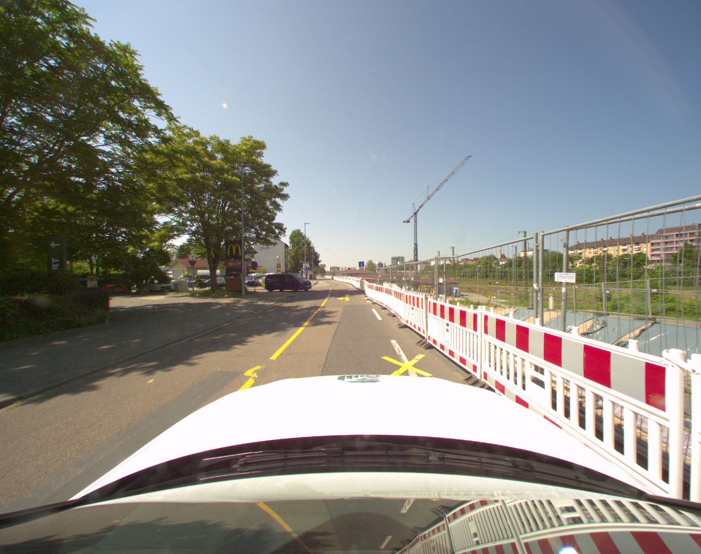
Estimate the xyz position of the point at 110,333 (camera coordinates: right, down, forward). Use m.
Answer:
(-6.97, 1.61, 7.46)

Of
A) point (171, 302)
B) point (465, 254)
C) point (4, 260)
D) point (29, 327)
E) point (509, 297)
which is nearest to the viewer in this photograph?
point (465, 254)

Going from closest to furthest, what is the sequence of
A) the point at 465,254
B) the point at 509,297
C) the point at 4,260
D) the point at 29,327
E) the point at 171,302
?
1. the point at 465,254
2. the point at 29,327
3. the point at 4,260
4. the point at 171,302
5. the point at 509,297

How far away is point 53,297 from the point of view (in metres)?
7.16

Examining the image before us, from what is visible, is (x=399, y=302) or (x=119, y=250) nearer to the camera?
(x=399, y=302)

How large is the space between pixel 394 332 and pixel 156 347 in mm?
5872

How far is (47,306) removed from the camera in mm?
6909

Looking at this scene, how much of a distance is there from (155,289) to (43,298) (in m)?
20.9

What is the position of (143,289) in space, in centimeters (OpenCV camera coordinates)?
(-2084, 132, 2579)

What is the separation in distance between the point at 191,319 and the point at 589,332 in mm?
18734

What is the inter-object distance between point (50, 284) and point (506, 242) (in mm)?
11614

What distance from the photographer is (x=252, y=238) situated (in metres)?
23.9

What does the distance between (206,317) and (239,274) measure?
10480 millimetres

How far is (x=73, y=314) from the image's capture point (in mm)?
7559

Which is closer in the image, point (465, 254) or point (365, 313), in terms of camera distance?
point (465, 254)

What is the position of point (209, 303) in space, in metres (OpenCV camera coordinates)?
(-8.55, 1.64, 15.36)

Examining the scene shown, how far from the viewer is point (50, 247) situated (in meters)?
9.52

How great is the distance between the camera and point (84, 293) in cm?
825

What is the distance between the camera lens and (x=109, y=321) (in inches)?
354

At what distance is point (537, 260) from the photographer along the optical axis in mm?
3165

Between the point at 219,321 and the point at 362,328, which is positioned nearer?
the point at 362,328

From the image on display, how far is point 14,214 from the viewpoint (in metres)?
9.19

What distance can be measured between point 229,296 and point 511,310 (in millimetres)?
25924
